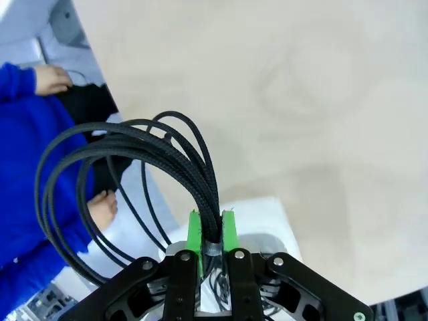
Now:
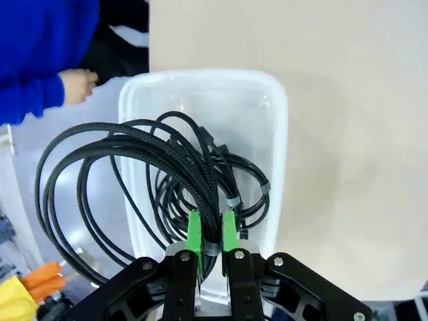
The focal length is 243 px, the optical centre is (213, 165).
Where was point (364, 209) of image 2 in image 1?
[380, 243]
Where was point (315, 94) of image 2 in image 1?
[312, 182]
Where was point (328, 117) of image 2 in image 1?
[328, 195]
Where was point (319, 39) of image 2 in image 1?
[301, 134]
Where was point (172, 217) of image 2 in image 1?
hidden
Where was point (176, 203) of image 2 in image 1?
hidden
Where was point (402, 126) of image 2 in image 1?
[396, 174]
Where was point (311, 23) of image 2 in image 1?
[287, 120]
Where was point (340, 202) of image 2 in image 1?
[358, 247]
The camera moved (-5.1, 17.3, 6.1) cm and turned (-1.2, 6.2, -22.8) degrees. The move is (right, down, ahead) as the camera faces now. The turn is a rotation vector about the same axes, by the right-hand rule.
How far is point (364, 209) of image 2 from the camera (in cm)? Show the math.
Same point in image 1: (380, 243)
Lens distortion: too large to triangulate
Depth ≈ 34.1 cm
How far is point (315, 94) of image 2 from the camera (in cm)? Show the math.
Same point in image 1: (312, 182)
Lens distortion: too large to triangulate
Depth ≈ 32.0 cm
